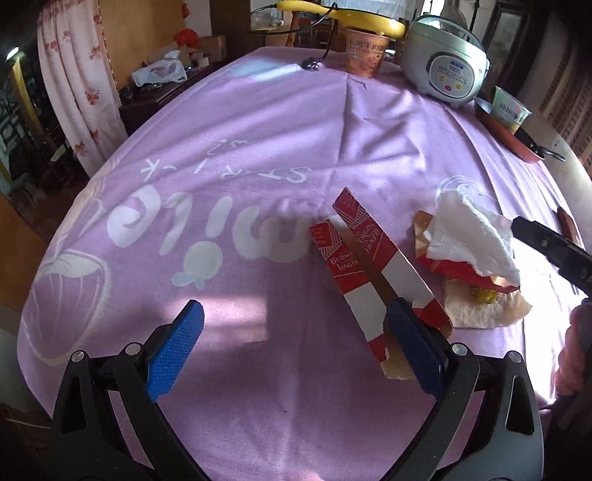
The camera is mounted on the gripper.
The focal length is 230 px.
How far is it from the spot at [450, 271] over to the spot at [413, 408]? Give it in millimetres. -> about 99 mm
Depth reading at the spot at [350, 244]? Give it in millimetres. -> about 156 mm
Tell me the distance between the spot at [255, 264] and the spot at [350, 244]. Give it in millimetres. -> about 68 mm
Relative to the spot at [413, 408], how far back does the spot at [450, 271] sit? Give it in millimetres. -> about 32 mm
the camera and the spot at [159, 289] less than 76 mm apart? -> no
The spot at [159, 289] is how far from the spot at [225, 280]? Give it in millimetres. -> about 52 mm
From where this photo was taken, how far away is the spot at [255, 264]? Give it in millimetres. -> about 156 mm
What's the distance from my viewpoint to the spot at [251, 229]? Give it in millimetres. -> about 171 mm
